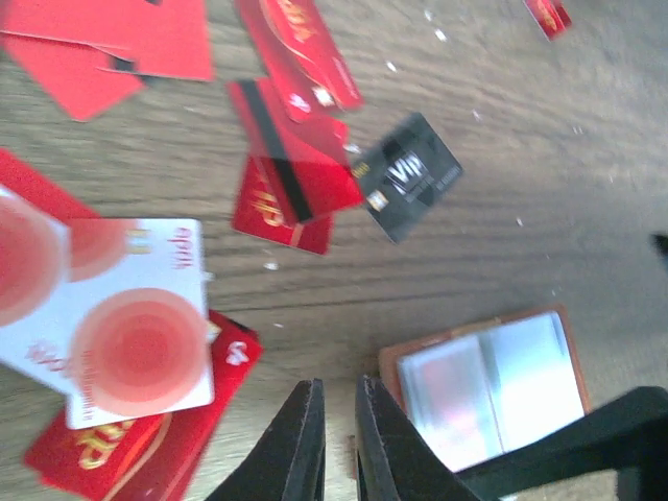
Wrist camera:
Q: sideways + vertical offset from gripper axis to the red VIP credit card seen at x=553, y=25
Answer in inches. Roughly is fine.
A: Right by 8 inches, up by 4 inches
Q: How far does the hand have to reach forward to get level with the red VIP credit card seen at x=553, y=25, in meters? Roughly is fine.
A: 0.36 meters
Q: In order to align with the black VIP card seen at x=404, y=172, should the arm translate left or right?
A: Right
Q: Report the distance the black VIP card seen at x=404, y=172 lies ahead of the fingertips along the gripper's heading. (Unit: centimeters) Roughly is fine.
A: 19 centimeters
